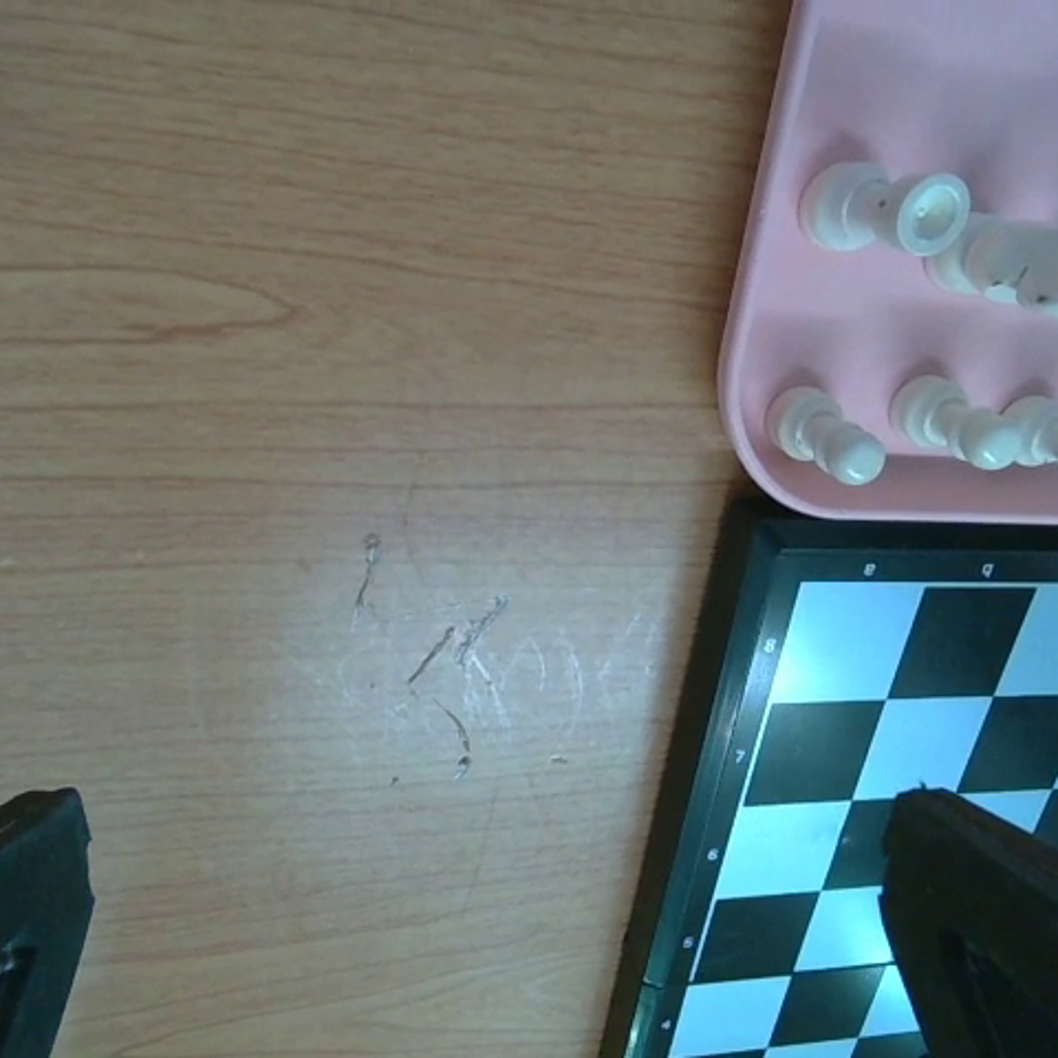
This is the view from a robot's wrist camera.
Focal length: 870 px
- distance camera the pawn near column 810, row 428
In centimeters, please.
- 17.9 cm
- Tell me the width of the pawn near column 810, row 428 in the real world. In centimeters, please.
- 1.1 cm
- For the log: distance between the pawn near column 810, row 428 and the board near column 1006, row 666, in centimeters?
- 9.2 cm
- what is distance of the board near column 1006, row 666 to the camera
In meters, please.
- 0.215 m
